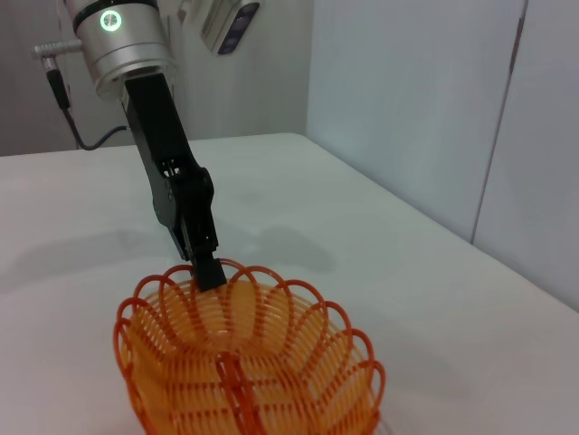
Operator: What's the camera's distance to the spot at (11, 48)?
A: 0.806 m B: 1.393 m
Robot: B
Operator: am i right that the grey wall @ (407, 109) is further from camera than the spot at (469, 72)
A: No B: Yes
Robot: B
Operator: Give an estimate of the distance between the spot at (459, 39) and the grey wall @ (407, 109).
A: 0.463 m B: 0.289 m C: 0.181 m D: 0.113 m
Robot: D
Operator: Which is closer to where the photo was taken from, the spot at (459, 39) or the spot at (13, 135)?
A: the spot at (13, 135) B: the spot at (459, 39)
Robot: B
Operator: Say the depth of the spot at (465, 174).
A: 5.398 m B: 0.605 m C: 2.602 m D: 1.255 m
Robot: B
